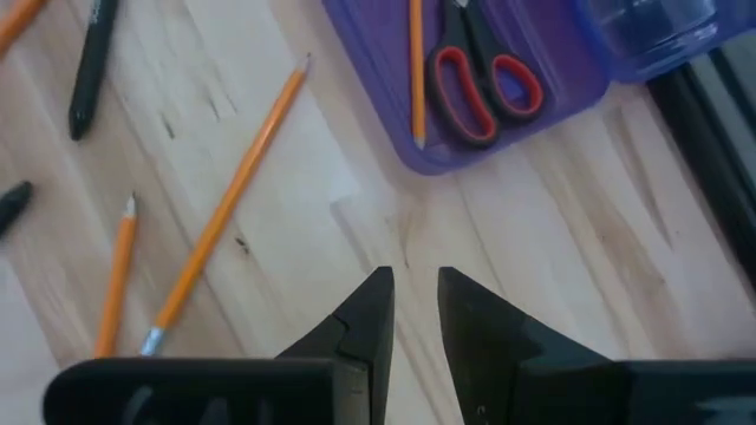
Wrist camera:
- left or right for the scissors at (481, 58)
A. right B. left
- A. right
- Operator question: is the pencil at (253, 157) to the gripper's left in this view?
A. Yes B. No
- A. Yes
- Robot: what's my move to the black pen at (90, 74) in my own frame, on all axes?
A. 16.4cm right, 5.5cm down, 11.8cm forward B. 16.4cm left, 5.5cm up, 11.8cm forward C. 16.4cm right, 5.5cm up, 11.8cm forward D. 16.4cm left, 5.5cm down, 11.8cm forward
- B. 16.4cm left, 5.5cm up, 11.8cm forward
- How far to go forward till I'm level with the scissors at (481, 58)?
A. 9.6cm B. 16.5cm
- B. 16.5cm
- How much more forward travel do the fingers need to be level with the pencil at (253, 157)?
A. 6.0cm B. 11.6cm
- B. 11.6cm
